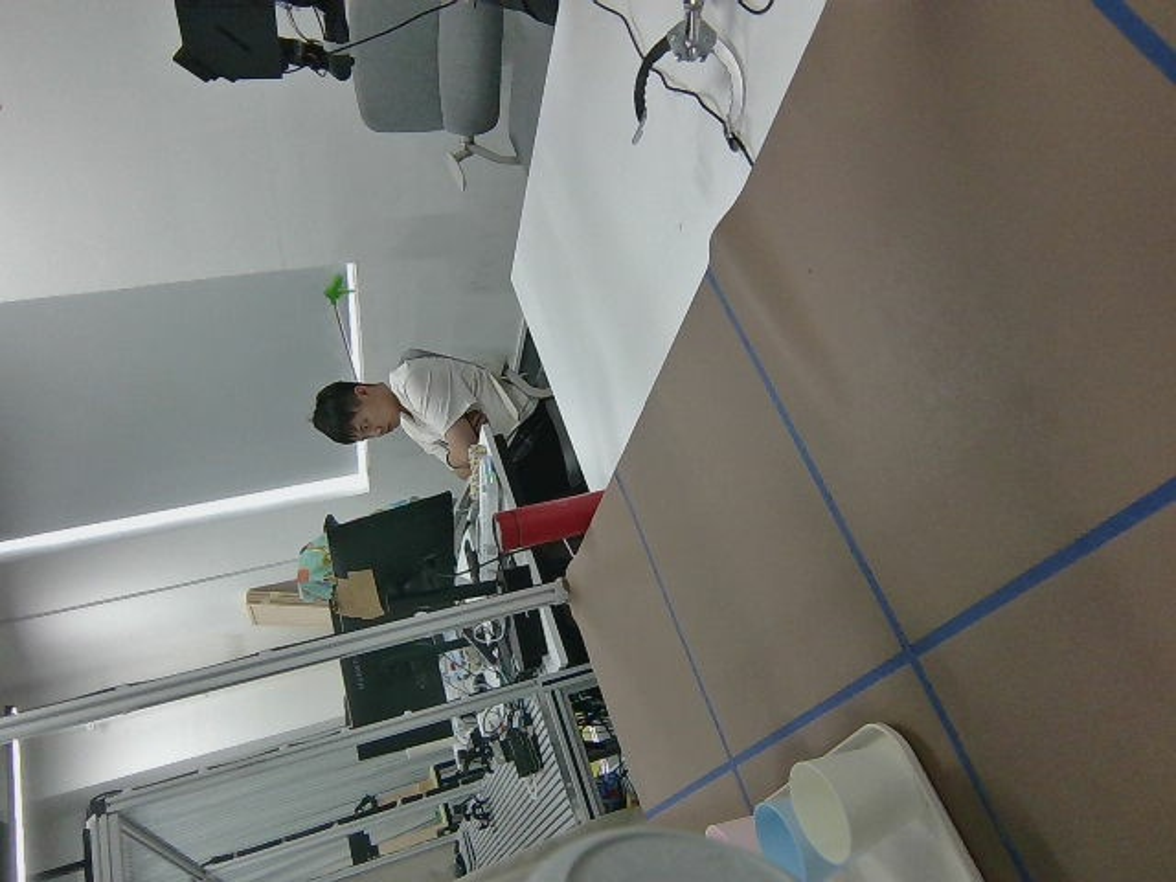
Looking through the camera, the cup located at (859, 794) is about 63 cm away.
